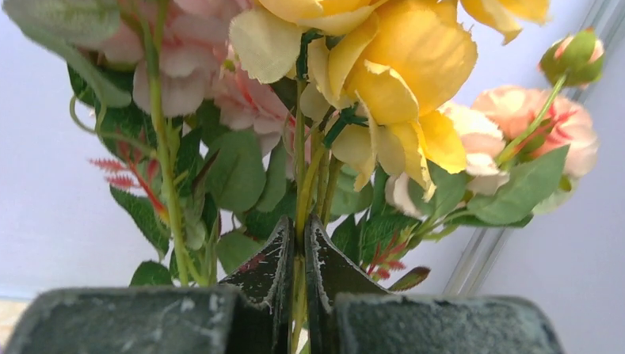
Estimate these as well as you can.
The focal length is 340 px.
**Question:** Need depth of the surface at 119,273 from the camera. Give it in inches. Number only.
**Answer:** 18.6

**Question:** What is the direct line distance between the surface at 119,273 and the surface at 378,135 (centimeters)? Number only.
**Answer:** 49.1

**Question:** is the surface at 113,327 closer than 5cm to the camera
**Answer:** yes

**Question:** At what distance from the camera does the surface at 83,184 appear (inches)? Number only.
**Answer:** 16.6

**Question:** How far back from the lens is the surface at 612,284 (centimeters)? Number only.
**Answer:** 34.5

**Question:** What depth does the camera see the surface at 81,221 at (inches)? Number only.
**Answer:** 17.2

